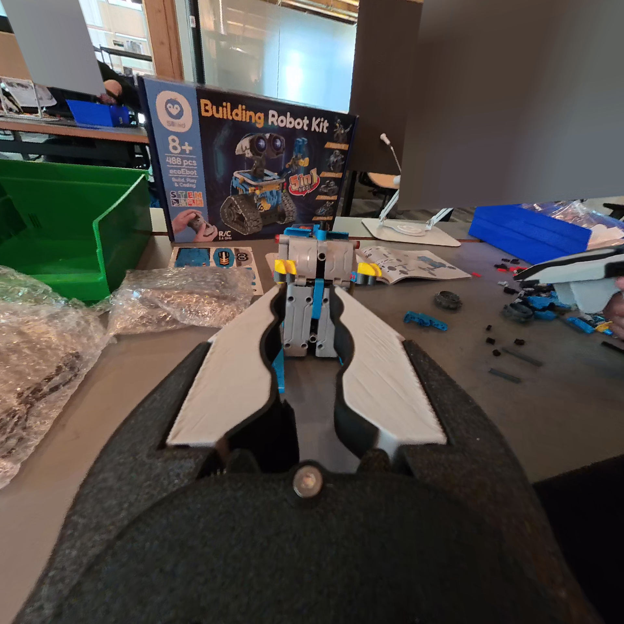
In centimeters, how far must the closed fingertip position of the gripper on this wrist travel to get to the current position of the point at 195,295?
16.8

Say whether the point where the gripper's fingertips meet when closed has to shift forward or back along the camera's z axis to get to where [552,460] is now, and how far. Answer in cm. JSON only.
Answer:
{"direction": "forward", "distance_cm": 6.0}

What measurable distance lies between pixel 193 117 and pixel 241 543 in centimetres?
47.2

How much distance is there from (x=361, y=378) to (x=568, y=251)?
2.232ft

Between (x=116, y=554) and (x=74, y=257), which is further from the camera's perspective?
(x=74, y=257)

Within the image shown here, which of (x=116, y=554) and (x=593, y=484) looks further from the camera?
(x=593, y=484)

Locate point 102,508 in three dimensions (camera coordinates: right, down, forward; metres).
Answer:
(-0.041, 0.038, 0.051)

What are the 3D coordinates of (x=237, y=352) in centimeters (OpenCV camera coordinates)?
(-2.5, 1.4, 8.8)

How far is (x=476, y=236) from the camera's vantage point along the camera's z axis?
72.3 cm

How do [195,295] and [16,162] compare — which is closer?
[195,295]

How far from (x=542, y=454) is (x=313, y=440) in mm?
191

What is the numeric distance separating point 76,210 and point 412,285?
58.1cm

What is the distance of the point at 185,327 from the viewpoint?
28.2 centimetres

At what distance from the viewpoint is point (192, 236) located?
46.9 centimetres

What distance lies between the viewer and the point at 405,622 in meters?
0.04

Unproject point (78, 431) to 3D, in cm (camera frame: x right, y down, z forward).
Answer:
(-16.9, 8.6, 18.9)

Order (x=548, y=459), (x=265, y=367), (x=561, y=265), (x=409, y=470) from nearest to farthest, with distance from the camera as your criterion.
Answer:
(x=409, y=470) < (x=265, y=367) < (x=548, y=459) < (x=561, y=265)

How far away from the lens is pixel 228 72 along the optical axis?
3.04 m

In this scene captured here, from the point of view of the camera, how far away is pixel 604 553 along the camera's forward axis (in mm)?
148

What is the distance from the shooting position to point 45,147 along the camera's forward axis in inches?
52.72

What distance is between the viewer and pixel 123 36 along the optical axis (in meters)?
3.42

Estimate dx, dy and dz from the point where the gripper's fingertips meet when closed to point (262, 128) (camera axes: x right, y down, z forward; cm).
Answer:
(-7.6, -26.9, 25.2)

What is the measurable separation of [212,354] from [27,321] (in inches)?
9.14

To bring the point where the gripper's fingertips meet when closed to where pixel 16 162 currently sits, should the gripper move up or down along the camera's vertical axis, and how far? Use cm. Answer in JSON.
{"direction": "up", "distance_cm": 21.1}

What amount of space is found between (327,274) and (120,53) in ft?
16.50

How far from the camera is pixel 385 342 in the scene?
9.4 cm

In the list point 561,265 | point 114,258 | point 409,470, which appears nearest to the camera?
point 409,470
